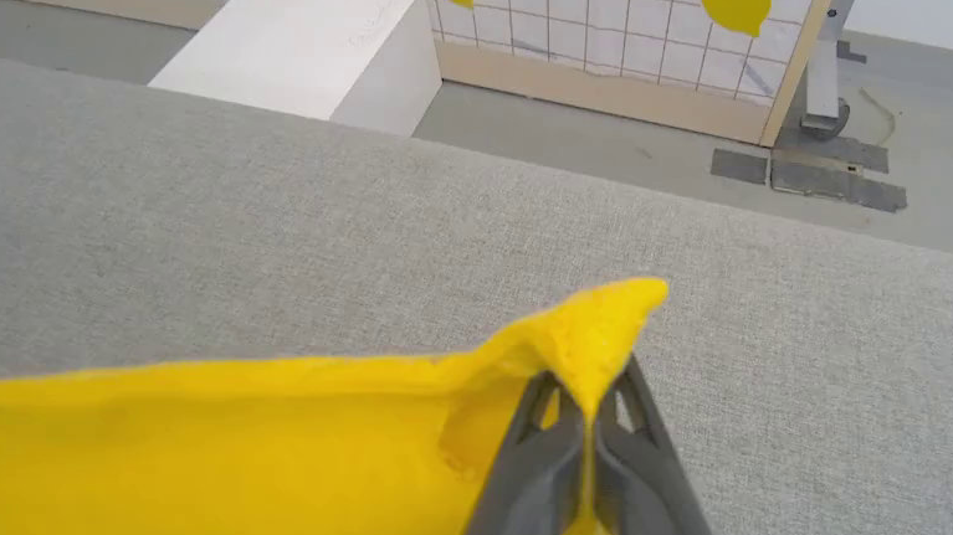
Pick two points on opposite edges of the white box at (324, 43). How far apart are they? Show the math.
Actual size ≈ 27.3 cm
Edges: (209, 21), (437, 65)
Size in the image = √((437 − 209)² + (65 − 21)²) = 232 px
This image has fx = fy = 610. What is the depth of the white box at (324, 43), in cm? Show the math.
Distance from the camera = focal length × actual size ÷ size in the image = 610 × 27.3 ÷ 232 = 71.8 cm
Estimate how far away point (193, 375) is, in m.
0.22
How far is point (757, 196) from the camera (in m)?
0.76
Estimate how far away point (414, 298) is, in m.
0.26
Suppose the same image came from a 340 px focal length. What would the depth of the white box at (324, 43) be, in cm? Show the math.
Distance from the camera = focal length × actual size ÷ size in the image = 340 × 27.3 ÷ 232 = 40.0 cm
